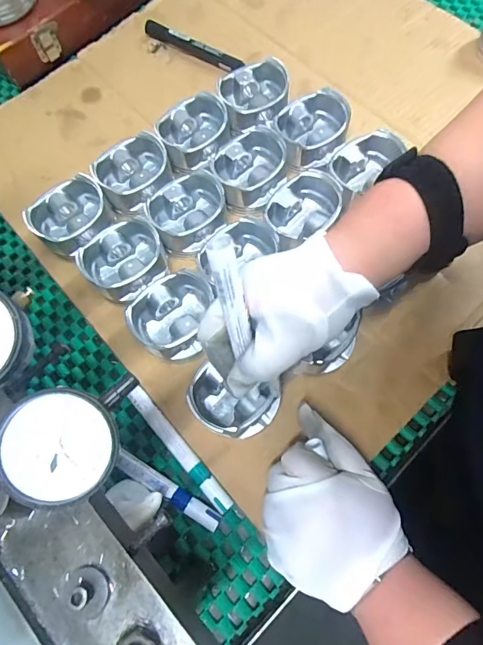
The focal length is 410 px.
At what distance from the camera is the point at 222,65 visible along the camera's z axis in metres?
0.498

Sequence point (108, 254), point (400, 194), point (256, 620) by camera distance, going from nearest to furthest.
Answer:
1. point (400, 194)
2. point (256, 620)
3. point (108, 254)

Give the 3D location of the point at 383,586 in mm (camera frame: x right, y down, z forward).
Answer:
(98, 181, 279)

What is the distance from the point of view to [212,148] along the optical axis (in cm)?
43.3

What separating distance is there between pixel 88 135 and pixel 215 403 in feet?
1.180

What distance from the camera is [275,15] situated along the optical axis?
52.3 cm

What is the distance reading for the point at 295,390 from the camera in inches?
14.40

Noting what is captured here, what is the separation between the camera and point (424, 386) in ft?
1.185

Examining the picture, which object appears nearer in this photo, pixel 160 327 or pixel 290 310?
pixel 290 310

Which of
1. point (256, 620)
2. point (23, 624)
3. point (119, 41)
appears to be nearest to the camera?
point (23, 624)

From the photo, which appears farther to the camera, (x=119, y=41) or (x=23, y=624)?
(x=119, y=41)

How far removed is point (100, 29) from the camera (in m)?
0.545

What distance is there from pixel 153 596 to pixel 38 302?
324 mm

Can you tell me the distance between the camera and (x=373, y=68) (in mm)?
487

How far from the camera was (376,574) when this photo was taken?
27.9 cm

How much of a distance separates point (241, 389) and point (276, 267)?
0.272 feet

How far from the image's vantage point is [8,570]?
0.206 meters

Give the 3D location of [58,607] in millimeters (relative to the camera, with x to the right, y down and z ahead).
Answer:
(-90, 139, 200)

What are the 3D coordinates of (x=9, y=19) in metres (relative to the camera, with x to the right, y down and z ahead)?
(-0.284, -0.371, 0.498)

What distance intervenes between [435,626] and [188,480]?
201 millimetres

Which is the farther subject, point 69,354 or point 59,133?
point 59,133

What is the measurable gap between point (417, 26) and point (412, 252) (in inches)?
17.57

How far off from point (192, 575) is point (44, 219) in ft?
1.177
